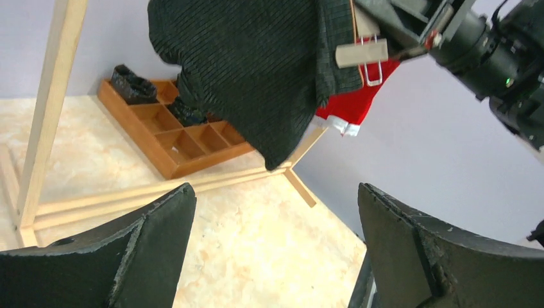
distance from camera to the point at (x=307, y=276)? 22.8 inches
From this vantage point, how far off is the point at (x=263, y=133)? 13.5 inches
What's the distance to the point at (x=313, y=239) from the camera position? 26.5 inches
